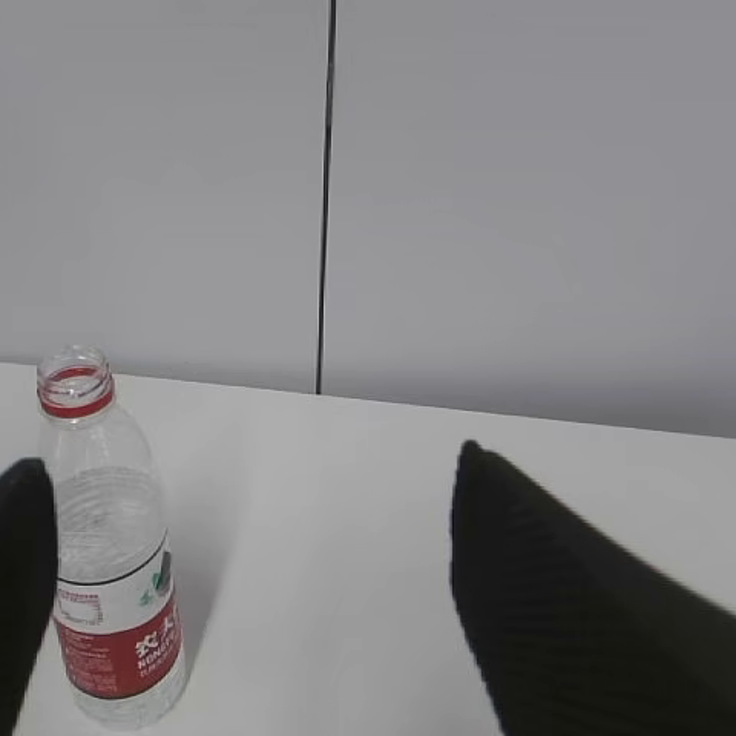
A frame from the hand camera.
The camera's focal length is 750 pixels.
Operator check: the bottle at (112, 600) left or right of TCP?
From what I can see, left.

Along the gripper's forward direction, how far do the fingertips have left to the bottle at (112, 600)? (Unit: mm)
Roughly 169mm ahead of the tips.

